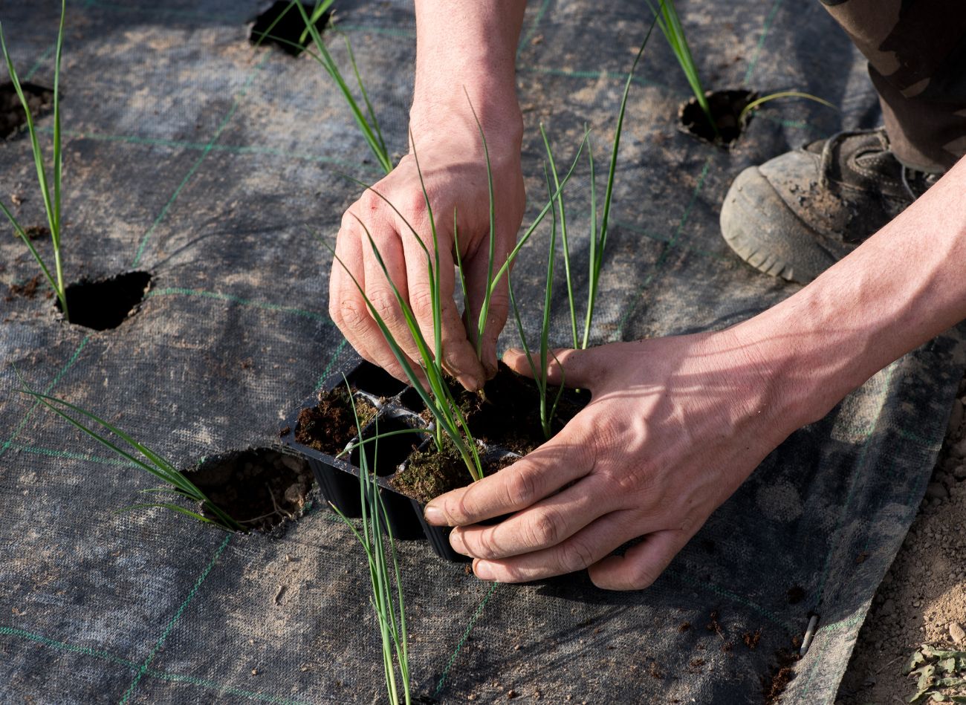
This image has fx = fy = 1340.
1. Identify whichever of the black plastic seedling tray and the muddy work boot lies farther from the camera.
That would be the muddy work boot.
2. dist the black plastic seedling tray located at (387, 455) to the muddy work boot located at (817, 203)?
About 356 mm.
